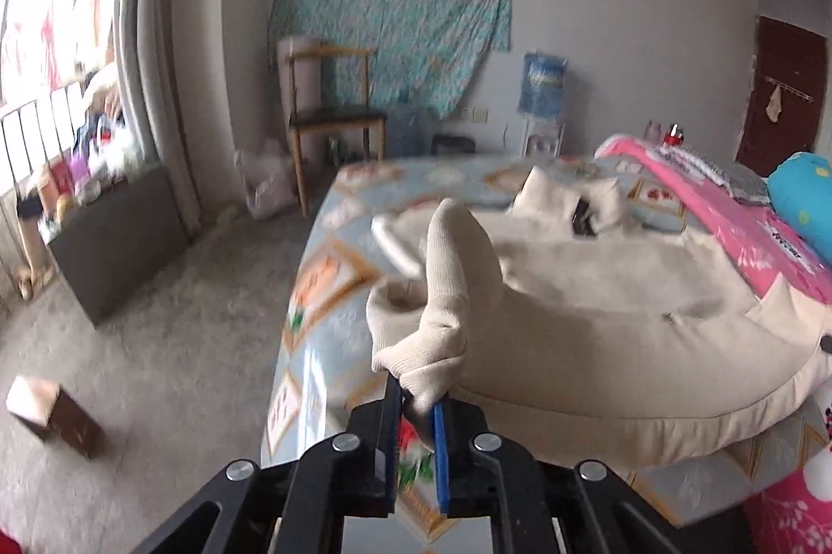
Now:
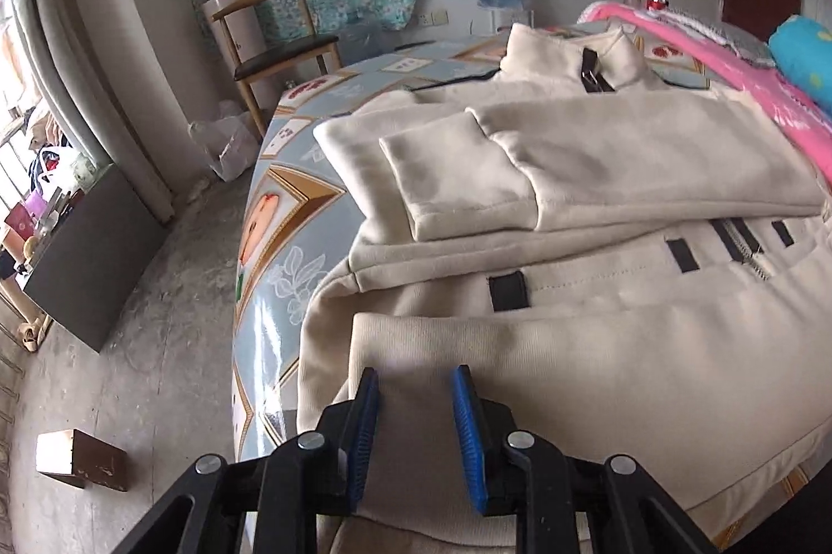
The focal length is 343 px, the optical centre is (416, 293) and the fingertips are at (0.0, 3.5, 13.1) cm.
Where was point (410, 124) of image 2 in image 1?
[441, 239]
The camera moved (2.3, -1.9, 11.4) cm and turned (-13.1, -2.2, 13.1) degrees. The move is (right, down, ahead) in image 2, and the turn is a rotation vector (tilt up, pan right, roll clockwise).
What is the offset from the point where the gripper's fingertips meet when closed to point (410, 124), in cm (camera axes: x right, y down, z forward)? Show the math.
Match in image 1: (441, 239)
Lens distortion: too large to triangulate
Depth by eye ≈ 24.2 cm
Right of the camera ≈ -0.4 cm
Down from the camera ≈ -13.1 cm
Offset = (right, down, depth) - fingertips = (-0.4, -13.1, 24.2) - (0.0, 3.5, 13.1) = (-0.4, -16.6, 11.1) cm
Between the fingers? no
